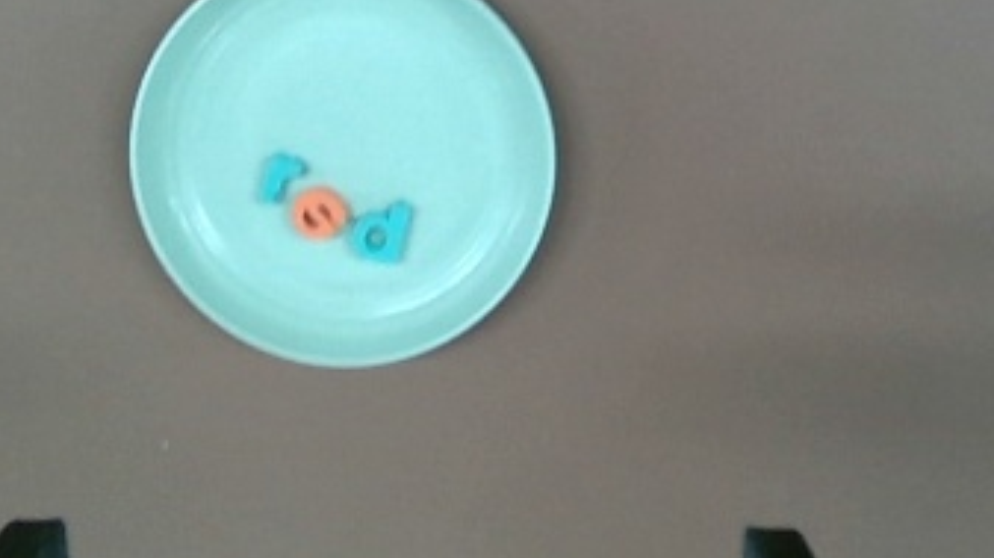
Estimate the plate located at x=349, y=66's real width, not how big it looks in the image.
20.0 centimetres
